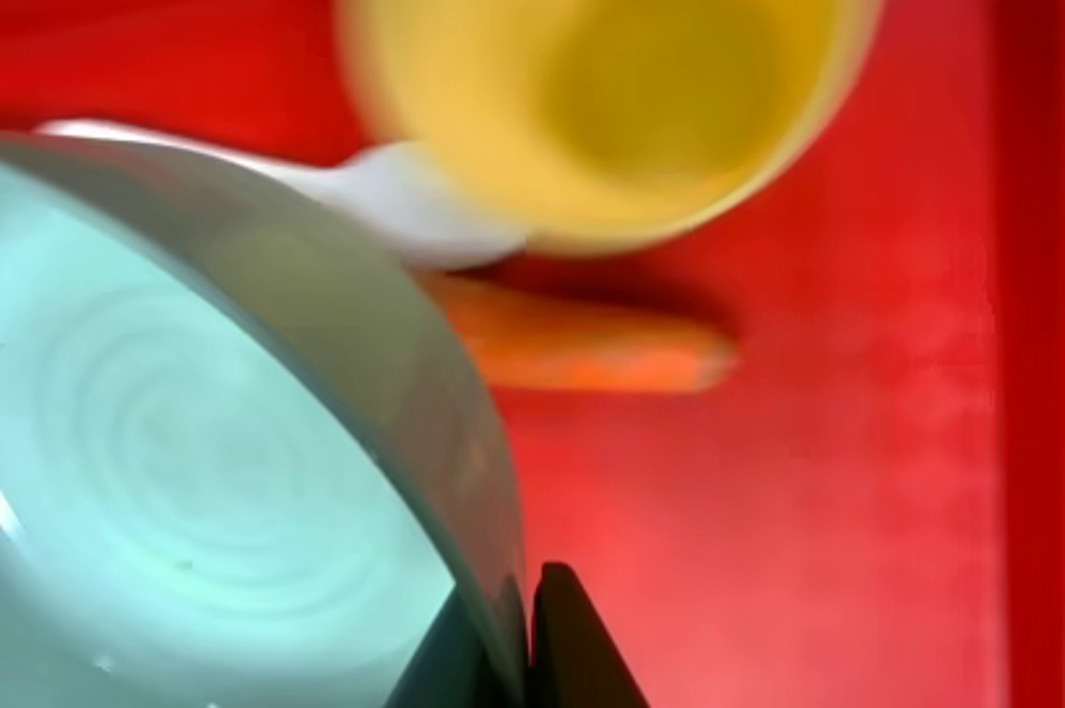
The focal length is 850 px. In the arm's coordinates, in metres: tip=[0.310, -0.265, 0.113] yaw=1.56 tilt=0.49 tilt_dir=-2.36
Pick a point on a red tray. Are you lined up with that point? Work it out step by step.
Red tray: at (818, 521)
Going straight down, the gripper lands at: (691, 397)
Error right in the picture ≈ 0.030 m
Error up in the picture ≈ -0.031 m
Picture right, in the arm's axes = (cos(yaw), sin(yaw)) = (cos(1.56), sin(1.56)) = (0.011, 1.000)
Picture up, in the arm's axes = (-sin(yaw), cos(yaw)) = (-1.000, 0.011)
Move = error right * picture right + error up * picture up = 0.030 * (0.011, 1.000) + (-0.031) * (-1.000, 0.011) = (0.031, 0.030) m
Target = tip + move = (0.310, -0.265) + (0.031, 0.030) = (0.341, -0.235) m
Distance to move = sqrt(0.031^2 + 0.030^2) = 0.043 m
Lined up (within 0.02 m)? 0.043 >= 0.02, so no
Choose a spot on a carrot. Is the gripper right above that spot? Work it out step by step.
Carrot: at (545, 342)
Going straight down, the gripper lands at: (691, 397)
Error right in the picture ≈ -0.032 m
Error up in the picture ≈ 0.013 m
Picture right, in the arm's axes = (cos(yaw), sin(yaw)) = (cos(1.56), sin(1.56)) = (0.011, 1.000)
Picture up, in the arm's axes = (-sin(yaw), cos(yaw)) = (-1.000, 0.011)
Move = error right * picture right + error up * picture up = -0.032 * (0.011, 1.000) + 0.013 * (-1.000, 0.011) = (-0.013, -0.032) m
Target = tip + move = (0.310, -0.265) + (-0.013, -0.032) = (0.297, -0.297) m
Distance to move = sqrt((-0.013)^2 + (-0.032)^2) = 0.035 m
Lined up (within 0.02 m)? 0.035 >= 0.02, so no
